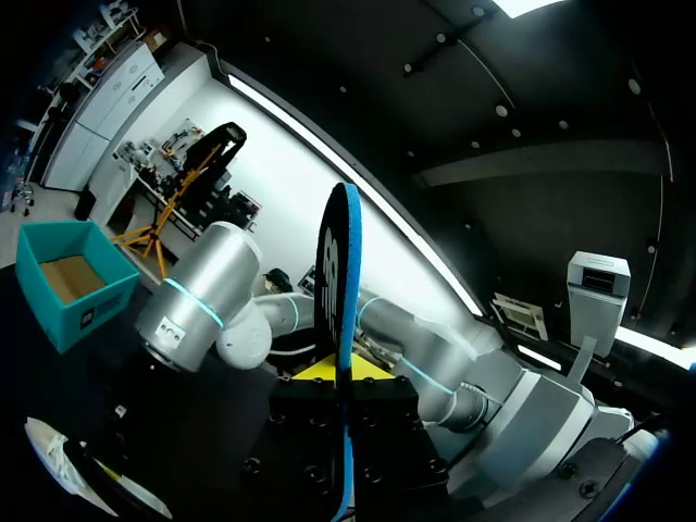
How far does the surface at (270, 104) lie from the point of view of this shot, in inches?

91.9 inches

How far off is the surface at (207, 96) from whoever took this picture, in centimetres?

224.5 centimetres

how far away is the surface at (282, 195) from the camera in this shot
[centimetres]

288.9 centimetres

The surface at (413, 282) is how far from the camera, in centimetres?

381.5 centimetres

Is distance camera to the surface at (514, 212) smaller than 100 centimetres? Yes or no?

no

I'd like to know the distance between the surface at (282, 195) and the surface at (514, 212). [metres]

3.033 metres

